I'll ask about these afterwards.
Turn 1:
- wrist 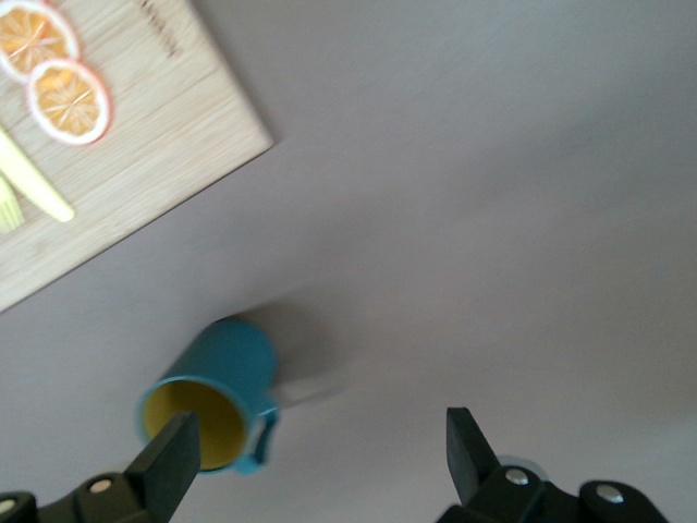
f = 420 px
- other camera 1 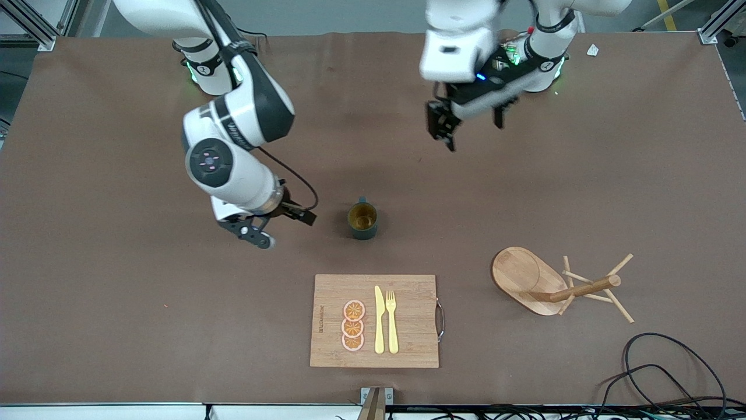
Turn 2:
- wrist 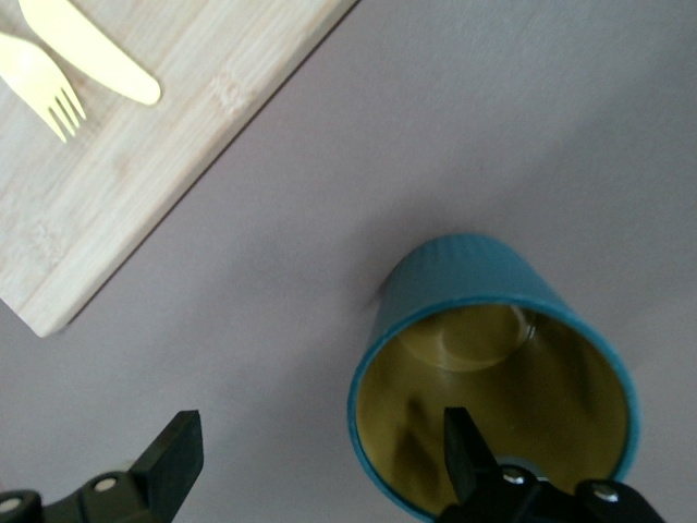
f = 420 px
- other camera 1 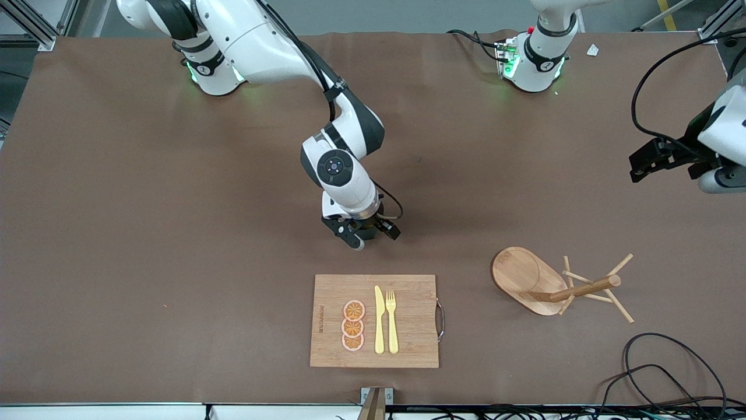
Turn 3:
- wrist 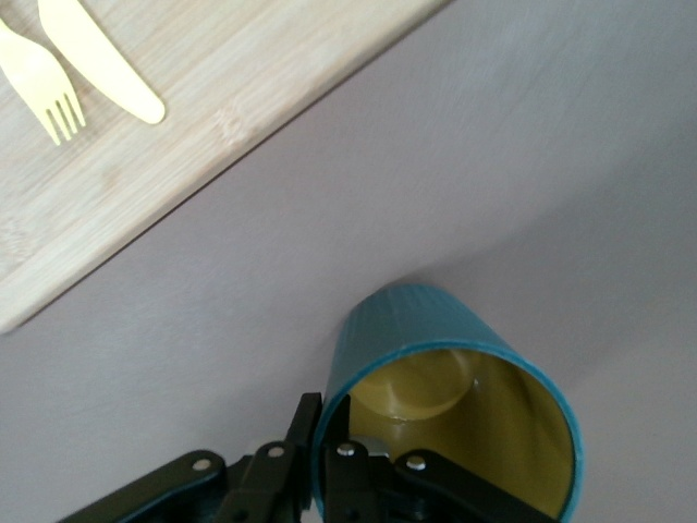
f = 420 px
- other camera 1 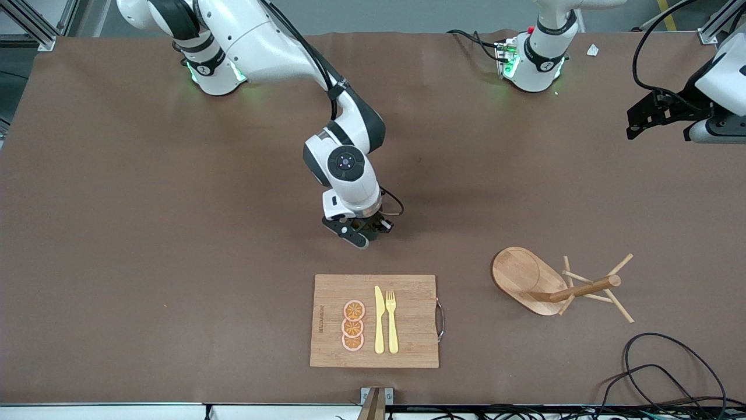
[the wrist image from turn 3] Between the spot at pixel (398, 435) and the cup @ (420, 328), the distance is 0.092 m.
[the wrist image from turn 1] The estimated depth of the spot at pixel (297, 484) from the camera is 0.422 m.
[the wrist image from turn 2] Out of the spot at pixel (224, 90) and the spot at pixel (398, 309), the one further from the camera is the spot at pixel (224, 90).
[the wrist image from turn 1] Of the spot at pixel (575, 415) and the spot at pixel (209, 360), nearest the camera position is the spot at pixel (209, 360).
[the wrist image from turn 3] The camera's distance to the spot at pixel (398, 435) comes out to 0.208 m.
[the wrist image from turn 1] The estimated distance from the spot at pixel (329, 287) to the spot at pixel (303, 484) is 0.214 m.
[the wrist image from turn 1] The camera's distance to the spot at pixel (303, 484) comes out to 0.422 m.
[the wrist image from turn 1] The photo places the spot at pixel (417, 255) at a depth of 0.348 m.
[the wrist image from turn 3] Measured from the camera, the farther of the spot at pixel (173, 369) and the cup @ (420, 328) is the spot at pixel (173, 369).
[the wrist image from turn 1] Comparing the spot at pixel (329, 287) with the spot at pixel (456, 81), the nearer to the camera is the spot at pixel (456, 81).
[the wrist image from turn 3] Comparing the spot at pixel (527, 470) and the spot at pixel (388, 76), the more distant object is the spot at pixel (388, 76).
